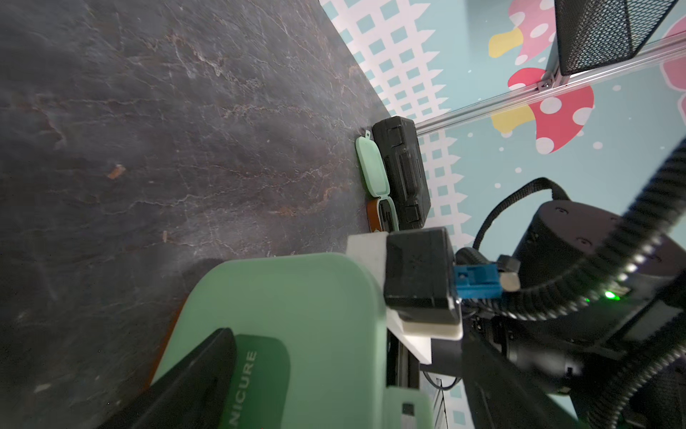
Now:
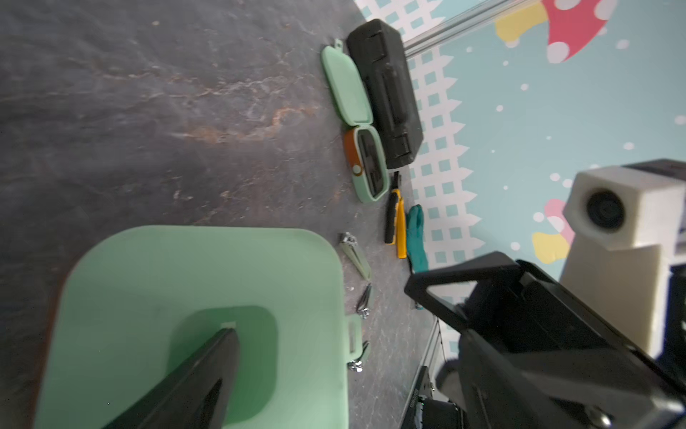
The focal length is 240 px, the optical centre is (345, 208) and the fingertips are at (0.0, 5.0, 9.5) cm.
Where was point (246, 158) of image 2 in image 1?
[306, 226]
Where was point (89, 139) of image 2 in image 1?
[233, 218]
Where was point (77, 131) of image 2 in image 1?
[229, 213]
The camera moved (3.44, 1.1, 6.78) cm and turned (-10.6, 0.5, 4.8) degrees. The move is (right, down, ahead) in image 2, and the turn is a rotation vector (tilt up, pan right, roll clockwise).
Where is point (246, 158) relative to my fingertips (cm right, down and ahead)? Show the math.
Same point in image 1: (306, 226)
Lens distortion: small
Without the rotation = (306, 226) rotated by (10.6, -0.5, -4.8) degrees = (304, 185)
Shift in x = 304 − 246 = 58 px
Pixels from centre = 304 − 345 = -41 px
Depth = (focal length × move right − pixels from centre × move ahead) / shift = (240 × 3.44 − (-41) × 6.78) / 58 = (825.6 − (-277.98)) / 58 = 1103.58 / 58 = 19.0 cm
Right of the camera ≈ -7.8 cm
Down from the camera ≈ -3.7 cm
Offset = (right, down, depth) − fingertips = (-7.8, -3.7, 19.0) − (0.0, 5.0, 9.5) = (-7.8, -8.7, 9.5) cm
Between the fingers? no
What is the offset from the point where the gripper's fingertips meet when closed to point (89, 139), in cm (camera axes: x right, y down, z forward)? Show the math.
Same point in image 1: (233, 218)
Lens distortion: small
Without the rotation = (233, 218) rotated by (10.6, -0.5, -4.8) degrees = (229, 183)
Shift in x = 229 − 89 = 140 px
Pixels from centre = 229 − 345 = -116 px
Depth = (focal length × move right − pixels from centre × move ahead) / shift = (240 × 3.44 − (-116) × 6.78) / 140 = (825.6 − (-786.48)) / 140 = 1612.08 / 140 = 11.5 cm
Right of the camera ≈ -12.3 cm
Down from the camera ≈ -3.1 cm
Offset = (right, down, depth) − fingertips = (-12.3, -3.1, 11.5) − (0.0, 5.0, 9.5) = (-12.3, -8.1, 2.0) cm
Between the fingers? no
